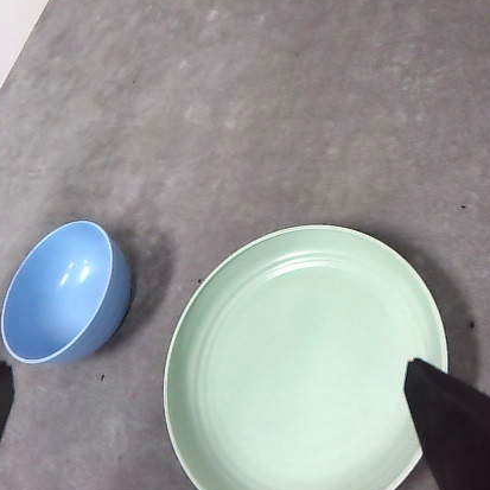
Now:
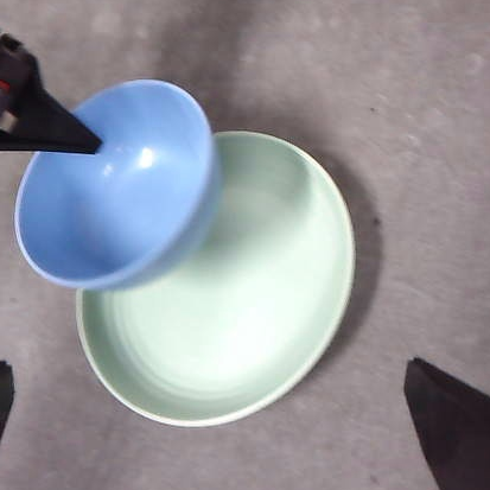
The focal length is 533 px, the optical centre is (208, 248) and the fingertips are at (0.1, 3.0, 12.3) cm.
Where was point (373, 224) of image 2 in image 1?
[467, 327]
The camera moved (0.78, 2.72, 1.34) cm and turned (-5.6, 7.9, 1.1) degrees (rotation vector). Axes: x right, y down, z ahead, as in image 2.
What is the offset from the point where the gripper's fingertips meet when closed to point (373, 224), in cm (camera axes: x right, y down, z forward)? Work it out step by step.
In image 1: (467, 327)
Lens distortion: small
Without the rotation = (467, 327) rotated by (5.6, -7.9, -1.1) degrees = (380, 267)
Parallax in y = 267 - 224 = 43 px
Pixels from centre = 267 - 248 = 19 px
Depth = (focal length * move down - pixels from centre * move ahead) / parallax = (533 * 2.72 - 19 * 1.34) / 43 = (1449.76 - 25.46) / 43 = 1424.3 / 43 = 33.1 cm
Right of the camera = (x - centre x) * depth / focal length = (373 - 208) * 33.1 / 533 = 10.2 cm
Down from the camera = (y - centre y) * depth / focal length = (224 - 248) * 33.1 / 533 = -1.5 cm
Offset = (right, down, depth) - fingertips = (10.2, -1.5, 33.1) - (0.1, 3.0, 12.3) = (10.1, -4.5, 20.8) cm
Between the fingers? no
